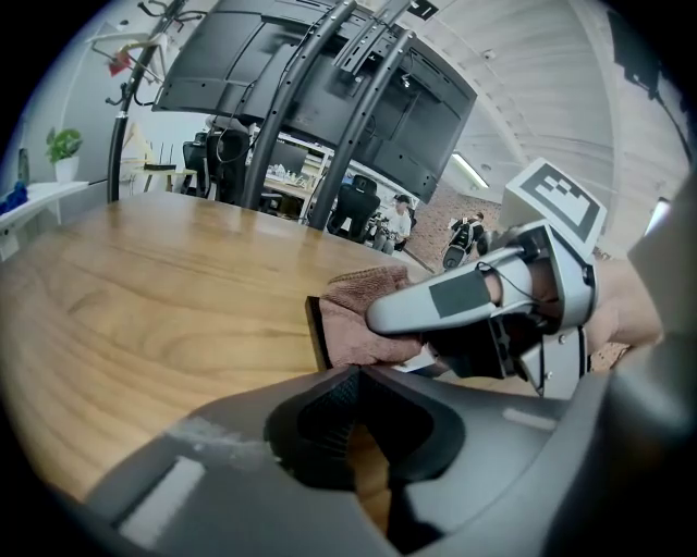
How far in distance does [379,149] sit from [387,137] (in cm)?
6.9

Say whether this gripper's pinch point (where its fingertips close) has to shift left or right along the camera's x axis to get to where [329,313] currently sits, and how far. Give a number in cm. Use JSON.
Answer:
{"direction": "left", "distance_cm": 2.5}

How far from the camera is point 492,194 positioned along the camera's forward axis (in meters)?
2.839

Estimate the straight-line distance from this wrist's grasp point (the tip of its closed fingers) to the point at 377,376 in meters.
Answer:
0.022

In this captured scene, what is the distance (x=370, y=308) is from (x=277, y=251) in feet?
0.670

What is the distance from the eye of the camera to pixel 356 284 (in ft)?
0.393

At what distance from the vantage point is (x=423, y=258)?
4.505m

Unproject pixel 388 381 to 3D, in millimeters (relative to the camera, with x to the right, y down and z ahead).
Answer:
(20, 54, 82)

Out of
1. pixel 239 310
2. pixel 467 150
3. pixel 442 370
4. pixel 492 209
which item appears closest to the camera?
pixel 239 310

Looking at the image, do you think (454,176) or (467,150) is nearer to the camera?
(467,150)

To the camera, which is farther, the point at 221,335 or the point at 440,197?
the point at 440,197

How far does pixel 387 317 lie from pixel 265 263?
0.181 metres

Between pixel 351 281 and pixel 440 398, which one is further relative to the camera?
pixel 351 281

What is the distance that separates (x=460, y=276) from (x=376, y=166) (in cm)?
58.2

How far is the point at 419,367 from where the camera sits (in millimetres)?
149

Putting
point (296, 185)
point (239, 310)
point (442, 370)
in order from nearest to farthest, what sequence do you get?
point (239, 310)
point (442, 370)
point (296, 185)

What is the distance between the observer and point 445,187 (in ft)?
12.151

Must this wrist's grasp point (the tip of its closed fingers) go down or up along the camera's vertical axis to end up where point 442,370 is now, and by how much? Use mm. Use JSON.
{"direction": "down", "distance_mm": 43}

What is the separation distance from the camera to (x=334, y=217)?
1.814m

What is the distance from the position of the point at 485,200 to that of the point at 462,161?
1.429 metres

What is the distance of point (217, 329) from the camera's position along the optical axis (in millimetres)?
103

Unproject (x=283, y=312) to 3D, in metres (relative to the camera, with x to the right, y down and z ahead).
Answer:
(-0.066, 0.028, 0.150)

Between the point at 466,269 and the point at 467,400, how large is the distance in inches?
2.55

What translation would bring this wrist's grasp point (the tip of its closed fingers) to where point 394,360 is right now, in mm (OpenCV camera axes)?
(21, -1, -6)

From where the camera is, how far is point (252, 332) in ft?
0.382

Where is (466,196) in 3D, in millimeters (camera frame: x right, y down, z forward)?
(2909, -2242, 3410)

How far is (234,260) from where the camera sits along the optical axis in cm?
18.2
